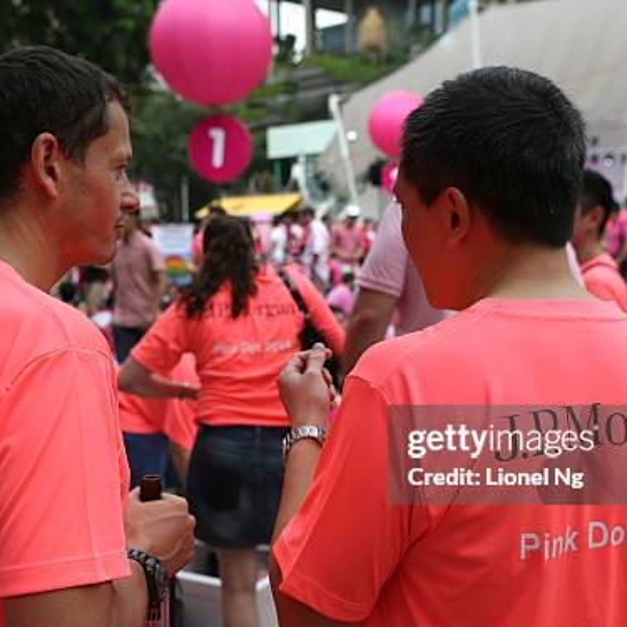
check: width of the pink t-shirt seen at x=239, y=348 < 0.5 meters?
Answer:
yes
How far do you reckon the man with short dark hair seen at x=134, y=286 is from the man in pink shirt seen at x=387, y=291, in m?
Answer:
My estimate is 2.23 meters.
